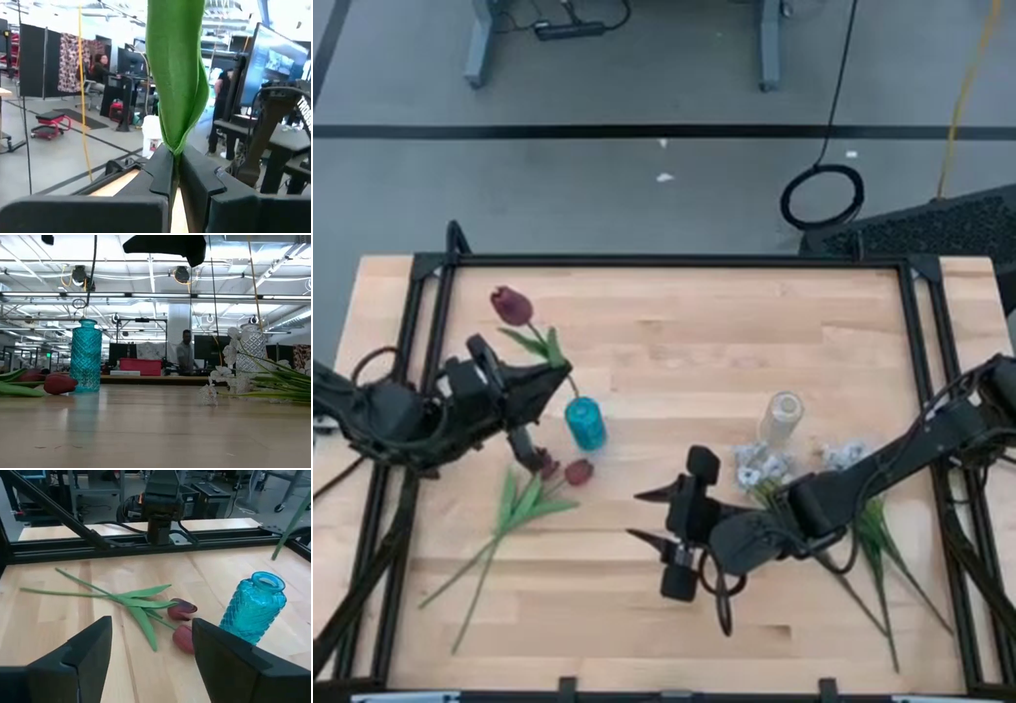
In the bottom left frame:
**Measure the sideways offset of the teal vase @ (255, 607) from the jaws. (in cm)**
My estimate is 13.1 cm to the right.

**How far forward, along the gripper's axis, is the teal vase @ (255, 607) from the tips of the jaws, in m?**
Something like 0.121 m.

